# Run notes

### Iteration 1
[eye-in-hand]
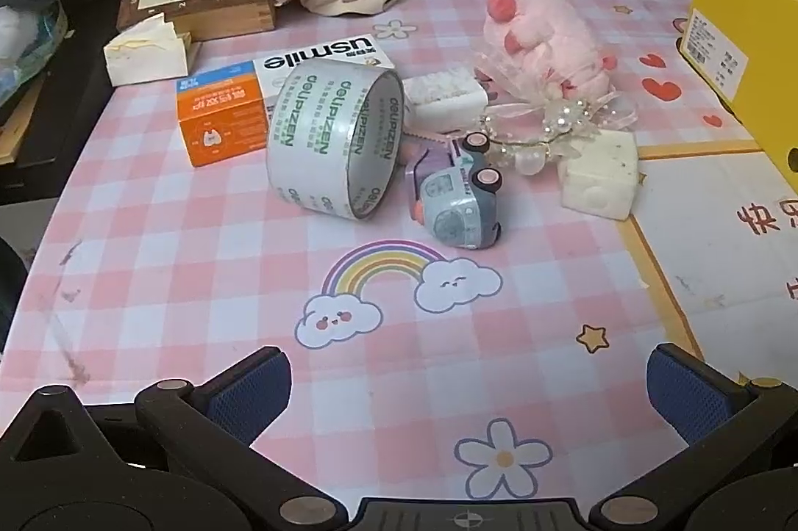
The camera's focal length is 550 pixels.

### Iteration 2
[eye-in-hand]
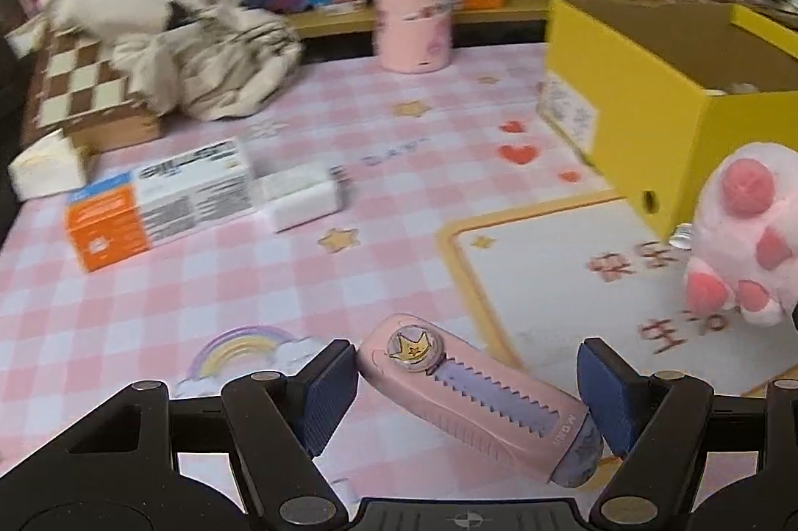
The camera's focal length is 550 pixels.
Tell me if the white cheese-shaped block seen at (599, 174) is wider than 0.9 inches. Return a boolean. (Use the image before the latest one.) True
